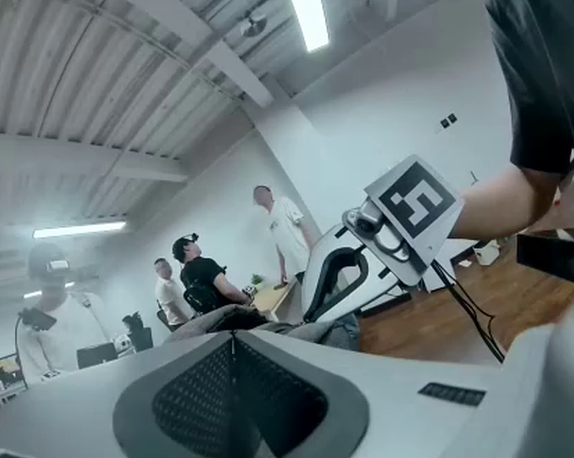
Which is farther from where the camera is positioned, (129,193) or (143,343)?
(129,193)

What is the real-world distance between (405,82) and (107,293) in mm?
6808

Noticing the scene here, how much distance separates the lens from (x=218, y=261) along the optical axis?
3.068m

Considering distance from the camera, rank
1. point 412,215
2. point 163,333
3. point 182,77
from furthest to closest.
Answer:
point 163,333 > point 182,77 > point 412,215

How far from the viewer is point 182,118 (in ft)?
7.398

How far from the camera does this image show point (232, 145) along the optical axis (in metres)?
2.820

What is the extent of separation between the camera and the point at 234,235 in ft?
9.824

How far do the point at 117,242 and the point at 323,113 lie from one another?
447.1cm

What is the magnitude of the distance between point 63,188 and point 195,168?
1.945m

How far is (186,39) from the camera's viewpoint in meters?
1.046

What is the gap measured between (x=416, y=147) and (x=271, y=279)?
254.3cm

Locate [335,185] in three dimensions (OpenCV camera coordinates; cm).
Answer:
(58.3, -51.2, 249.5)

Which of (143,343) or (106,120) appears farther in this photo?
(143,343)

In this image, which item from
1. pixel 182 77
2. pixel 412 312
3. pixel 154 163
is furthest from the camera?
pixel 154 163

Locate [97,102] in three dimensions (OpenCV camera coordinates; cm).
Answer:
(-163.7, -118.2, 121.3)

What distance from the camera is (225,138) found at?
2.832 metres

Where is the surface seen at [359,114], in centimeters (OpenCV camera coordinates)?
(96.7, -143.2, 249.9)

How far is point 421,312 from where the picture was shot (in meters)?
1.876

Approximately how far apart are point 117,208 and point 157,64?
9.449 feet

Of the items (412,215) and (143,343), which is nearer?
(412,215)

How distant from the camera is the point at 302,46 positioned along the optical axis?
7.330 ft

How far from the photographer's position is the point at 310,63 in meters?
2.489

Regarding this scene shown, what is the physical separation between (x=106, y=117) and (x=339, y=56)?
3002 millimetres
